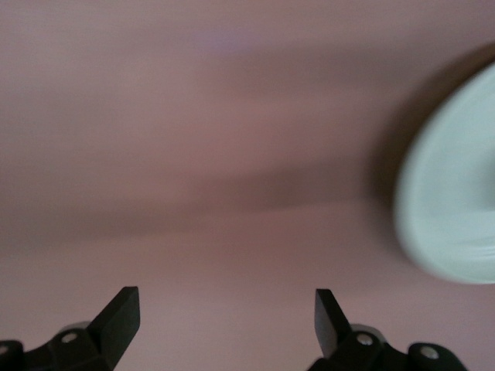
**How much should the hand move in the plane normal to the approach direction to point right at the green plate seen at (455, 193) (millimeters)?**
The alignment correction needed for the green plate seen at (455, 193) in the tool frame is 197 millimeters to the right and 41 millimeters up.

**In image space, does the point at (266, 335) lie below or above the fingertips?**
In the camera image, the point at (266, 335) is below the fingertips.

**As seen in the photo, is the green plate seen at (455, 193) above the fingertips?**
Yes.

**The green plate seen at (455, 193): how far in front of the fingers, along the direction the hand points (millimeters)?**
Along where the gripper points, the separation between its tips and the green plate seen at (455, 193) is 106 millimeters.

